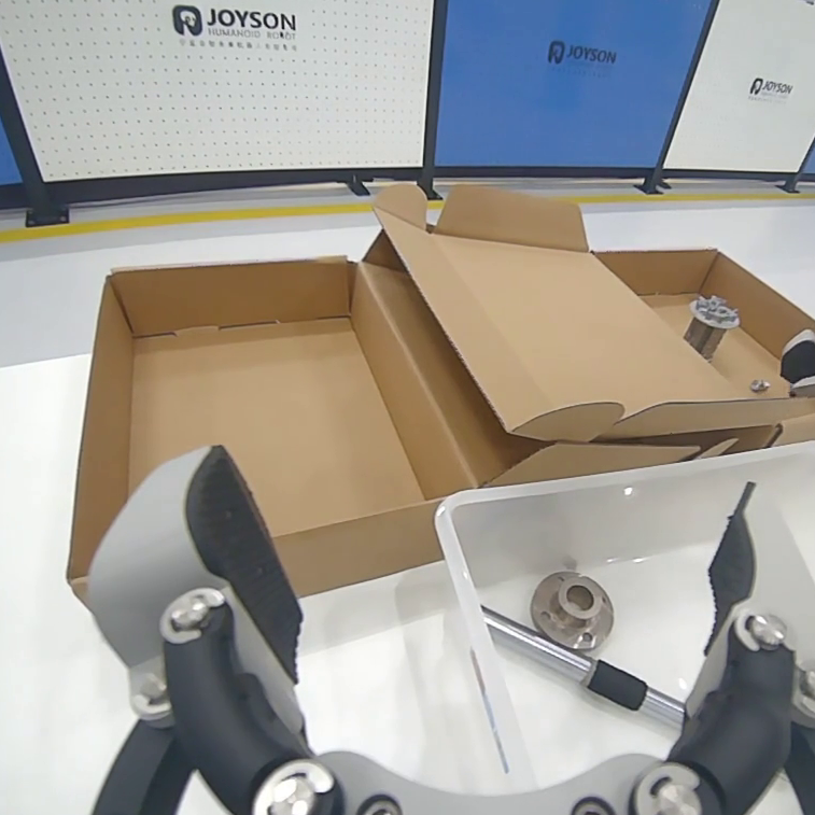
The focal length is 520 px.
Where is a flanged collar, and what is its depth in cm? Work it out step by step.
Position in the image: (572, 604)
Opposite edges: (533, 594), (611, 625)
Apparent span = √((611 − 533)² + (625 − 594)²) = 84 px
Physical span ≈ 5.6 cm
Depth = focal length × physical span ÷ apparent span = 520 × 5.6 ÷ 84 = 34.7 cm
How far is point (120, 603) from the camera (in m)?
0.09
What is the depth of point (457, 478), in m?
0.36
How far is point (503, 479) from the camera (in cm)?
33.6
